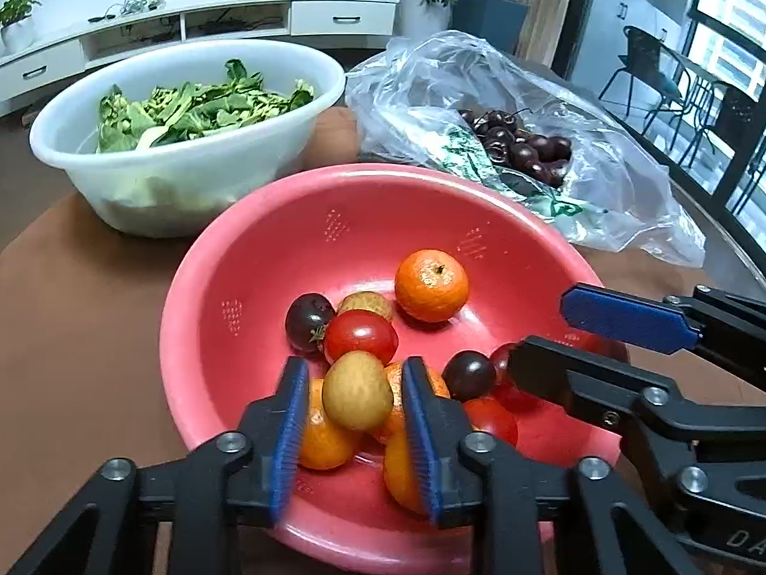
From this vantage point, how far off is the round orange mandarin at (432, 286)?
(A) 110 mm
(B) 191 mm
B

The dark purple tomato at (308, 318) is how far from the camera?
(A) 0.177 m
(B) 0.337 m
A

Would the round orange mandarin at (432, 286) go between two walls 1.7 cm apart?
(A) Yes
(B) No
B

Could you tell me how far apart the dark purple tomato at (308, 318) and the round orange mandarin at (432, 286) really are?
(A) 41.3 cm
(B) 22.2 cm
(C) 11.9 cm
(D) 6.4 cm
D

